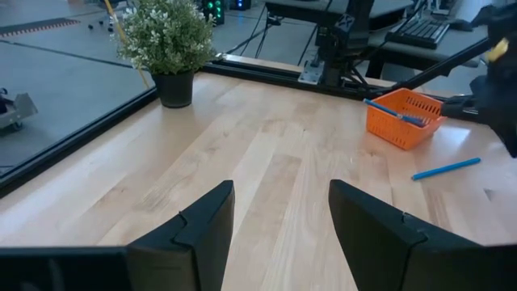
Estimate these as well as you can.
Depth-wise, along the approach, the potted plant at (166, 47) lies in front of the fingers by 37.0 cm.
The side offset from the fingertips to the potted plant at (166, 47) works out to 17.0 cm left.
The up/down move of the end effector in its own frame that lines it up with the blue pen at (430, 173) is 12.7 cm down.
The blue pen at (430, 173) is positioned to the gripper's right.
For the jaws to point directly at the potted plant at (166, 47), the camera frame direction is up.
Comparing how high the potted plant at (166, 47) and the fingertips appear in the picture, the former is higher.
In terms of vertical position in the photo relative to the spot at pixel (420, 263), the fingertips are further up.
